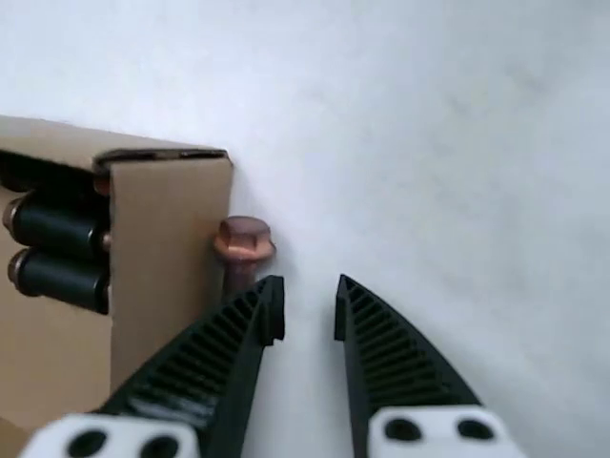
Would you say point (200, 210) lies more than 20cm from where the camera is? no
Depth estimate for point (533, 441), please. 12cm
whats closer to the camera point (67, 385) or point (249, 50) point (249, 50)
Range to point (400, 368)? 9cm
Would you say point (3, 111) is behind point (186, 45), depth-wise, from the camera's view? yes
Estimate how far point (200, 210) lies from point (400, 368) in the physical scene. 7cm
